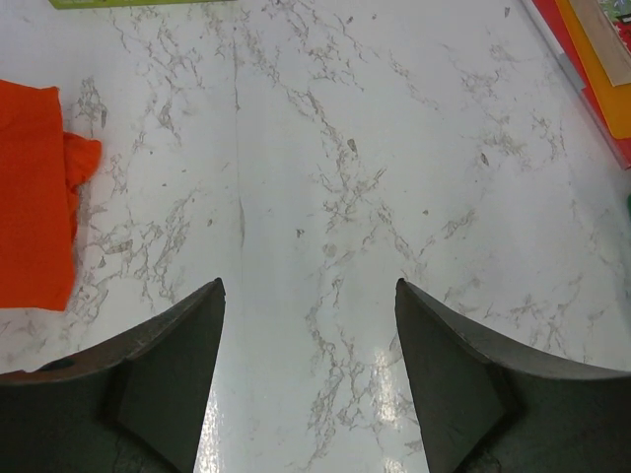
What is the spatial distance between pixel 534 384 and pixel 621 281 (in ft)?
1.242

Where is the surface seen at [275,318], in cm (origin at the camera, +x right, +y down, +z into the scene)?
(-3.4, 7.2, 34.0)

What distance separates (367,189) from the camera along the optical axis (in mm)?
366

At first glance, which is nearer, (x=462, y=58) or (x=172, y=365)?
(x=172, y=365)

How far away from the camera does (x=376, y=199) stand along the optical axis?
36.3cm

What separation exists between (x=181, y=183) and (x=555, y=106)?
379 millimetres

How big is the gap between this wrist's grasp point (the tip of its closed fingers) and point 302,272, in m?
0.200

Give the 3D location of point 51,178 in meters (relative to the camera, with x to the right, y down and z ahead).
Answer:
(-0.233, -0.052, 0.339)

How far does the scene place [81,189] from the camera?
0.368 metres

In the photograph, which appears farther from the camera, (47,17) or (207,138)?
(47,17)

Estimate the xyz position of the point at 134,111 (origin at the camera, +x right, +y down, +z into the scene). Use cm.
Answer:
(-18.1, -12.7, 38.6)

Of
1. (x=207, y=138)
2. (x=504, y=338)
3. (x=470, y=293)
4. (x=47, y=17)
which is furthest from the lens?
(x=47, y=17)

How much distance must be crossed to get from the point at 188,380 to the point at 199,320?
0.059 ft

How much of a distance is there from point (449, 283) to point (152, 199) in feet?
0.940

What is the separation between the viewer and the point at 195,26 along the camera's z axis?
408 mm

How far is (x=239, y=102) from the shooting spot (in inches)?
15.25

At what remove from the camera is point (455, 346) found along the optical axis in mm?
87

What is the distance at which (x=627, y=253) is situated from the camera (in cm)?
35.0

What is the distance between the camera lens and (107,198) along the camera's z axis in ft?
1.201

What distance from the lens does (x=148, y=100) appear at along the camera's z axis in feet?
1.276

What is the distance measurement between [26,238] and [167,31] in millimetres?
253

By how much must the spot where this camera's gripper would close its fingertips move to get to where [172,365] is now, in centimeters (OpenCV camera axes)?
(-3.3, 1.1, -5.5)

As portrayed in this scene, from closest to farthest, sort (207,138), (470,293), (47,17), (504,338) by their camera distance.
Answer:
(504,338), (470,293), (207,138), (47,17)

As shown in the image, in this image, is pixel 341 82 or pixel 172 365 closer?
pixel 172 365

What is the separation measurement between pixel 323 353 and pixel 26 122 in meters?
0.333

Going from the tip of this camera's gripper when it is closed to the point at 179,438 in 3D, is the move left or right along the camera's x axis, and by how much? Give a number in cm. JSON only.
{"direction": "left", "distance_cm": 3.3}

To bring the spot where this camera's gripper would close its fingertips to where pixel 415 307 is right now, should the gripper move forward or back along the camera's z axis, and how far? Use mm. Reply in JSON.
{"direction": "back", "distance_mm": 28}
